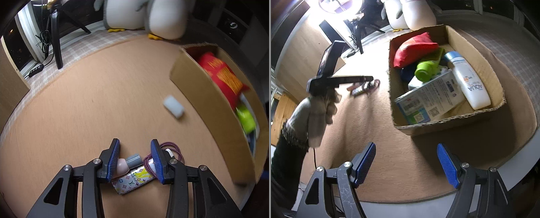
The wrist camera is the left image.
Input: Camera distance of the small white block at (x=174, y=109)? (in centimetres) Reply in plain English.
Output: It's about 13.8 cm away.
Input: What is the longest dimension of the small white block at (x=174, y=109)? (in centimetres) Reply in plain English.
Output: I'd guess 3.6 cm.
Input: Can you tell me which is farther away, the silver monogram-printed tube at (x=132, y=182) or the cardboard box at (x=193, y=84)? Reply in plain English.
Output: Probably the cardboard box.
